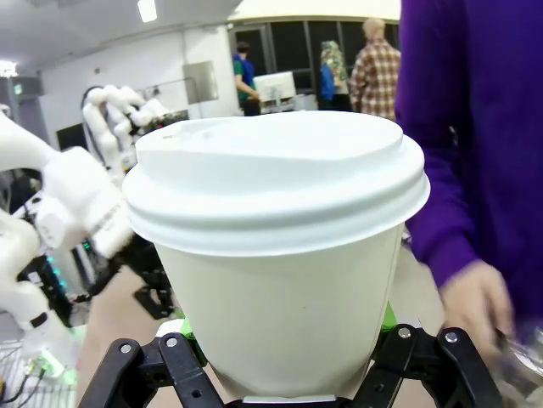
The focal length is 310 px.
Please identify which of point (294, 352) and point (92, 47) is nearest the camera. point (294, 352)
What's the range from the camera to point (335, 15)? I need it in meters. 5.40
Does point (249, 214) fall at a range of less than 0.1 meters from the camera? Yes.
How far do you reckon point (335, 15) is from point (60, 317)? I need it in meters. 6.65
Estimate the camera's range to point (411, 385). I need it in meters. 0.39
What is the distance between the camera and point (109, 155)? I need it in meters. 1.85
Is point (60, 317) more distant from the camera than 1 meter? Yes.
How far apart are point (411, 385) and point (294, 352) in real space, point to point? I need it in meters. 0.44
